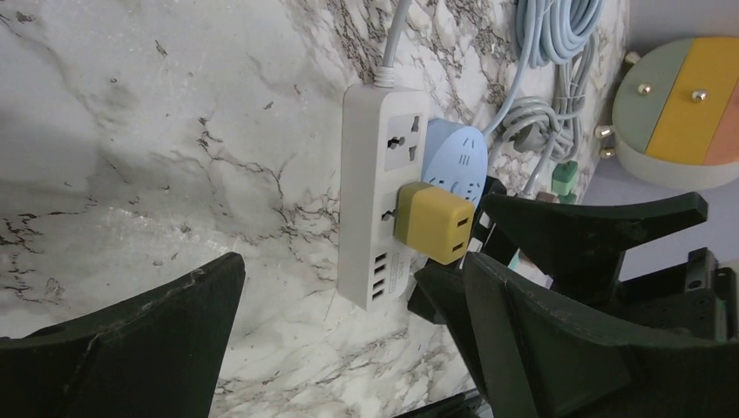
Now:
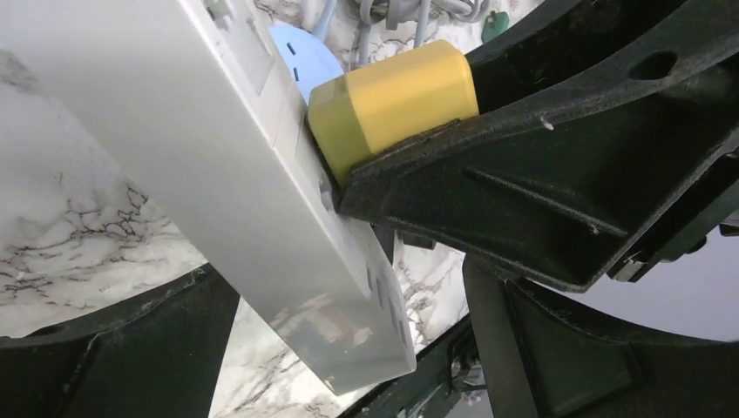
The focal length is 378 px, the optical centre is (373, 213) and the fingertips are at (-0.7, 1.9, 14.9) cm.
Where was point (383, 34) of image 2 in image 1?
[504, 149]
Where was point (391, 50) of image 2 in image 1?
[503, 161]
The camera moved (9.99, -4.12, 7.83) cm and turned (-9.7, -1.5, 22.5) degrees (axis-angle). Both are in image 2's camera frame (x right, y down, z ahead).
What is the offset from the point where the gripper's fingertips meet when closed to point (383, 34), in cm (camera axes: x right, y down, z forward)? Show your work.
In image 1: (504, 149)
Lens distortion: small
Without the rotation = (504, 149) rotated by (9.7, 1.5, -22.5) degrees = (473, 30)
Shift in x = 473 - 383 = 90 px
Pixels from centre = 473 - 373 = 100 px
Depth = (focal length * move right - pixels from centre * move ahead) / shift = (378 * 9.99 - 100 * 7.83) / 90 = (3776.22 - 783) / 90 = 2993.22 / 90 = 33.3 cm
Right of the camera = (x - centre x) * depth / focal length = (383 - 373) * 33.3 / 378 = 0.9 cm
Down from the camera = (y - centre y) * depth / focal length = (34 - 213) * 33.3 / 378 = -15.8 cm
From the fingertips = (right, down, depth) - fingertips = (0.9, -15.8, 33.3) - (-0.7, 1.9, 14.9) = (1.6, -17.7, 18.4) cm
Between the fingers? no
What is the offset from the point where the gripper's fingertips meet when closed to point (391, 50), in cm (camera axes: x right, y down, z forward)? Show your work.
In image 1: (503, 161)
Lens distortion: small
Without the rotation = (503, 161) rotated by (9.7, 1.5, -22.5) degrees = (476, 43)
Shift in x = 476 - 391 = 85 px
Pixels from centre = 476 - 373 = 103 px
Depth = (focal length * move right - pixels from centre * move ahead) / shift = (378 * 9.99 - 103 * 7.83) / 85 = (3776.22 - 806.49) / 85 = 2969.73 / 85 = 34.9 cm
Right of the camera = (x - centre x) * depth / focal length = (391 - 373) * 34.9 / 378 = 1.7 cm
Down from the camera = (y - centre y) * depth / focal length = (50 - 213) * 34.9 / 378 = -15.0 cm
From the fingertips = (right, down, depth) - fingertips = (1.7, -15.0, 34.9) - (-0.7, 1.9, 14.9) = (2.4, -16.9, 20.0) cm
Between the fingers? no
